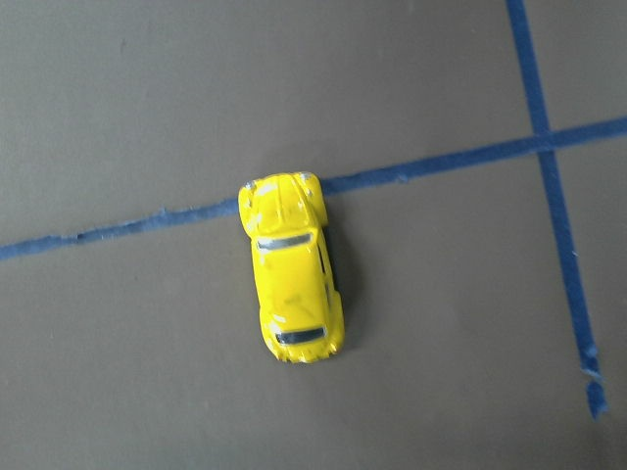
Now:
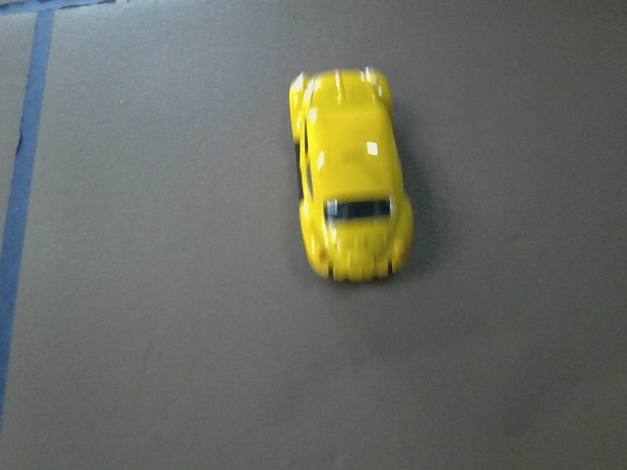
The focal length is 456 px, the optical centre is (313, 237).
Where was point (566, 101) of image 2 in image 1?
[369, 359]
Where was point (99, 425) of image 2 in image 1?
out of view
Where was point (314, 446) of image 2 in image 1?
out of view
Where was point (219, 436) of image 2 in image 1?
out of view
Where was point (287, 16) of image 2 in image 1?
[129, 273]
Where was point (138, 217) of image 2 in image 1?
out of view
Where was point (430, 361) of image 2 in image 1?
out of view
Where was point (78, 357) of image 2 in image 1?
out of view
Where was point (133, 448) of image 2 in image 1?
out of view
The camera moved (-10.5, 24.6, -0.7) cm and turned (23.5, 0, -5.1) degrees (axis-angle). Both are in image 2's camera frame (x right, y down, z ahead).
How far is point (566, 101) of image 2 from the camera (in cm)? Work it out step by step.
Same point in image 1: (369, 359)
Lens distortion: small
Corrected for the turn = (369, 359) rotated by (-23.5, 0, 5.1) degrees = (359, 605)
Parallax in y = 605 - 101 = 504 px
Pixels from centre = 605 - 237 = 368 px
Depth = (focal length · move down - pixels from centre · move ahead) / parallax = (456 · 24.6 - 368 · (-0.7)) / 504 = (11217.6 - (-257.6)) / 504 = 11475.2 / 504 = 22.8 cm
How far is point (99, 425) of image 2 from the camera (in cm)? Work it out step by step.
Same point in image 1: out of view, so can't triangulate
Depth ≈ 17.8 cm
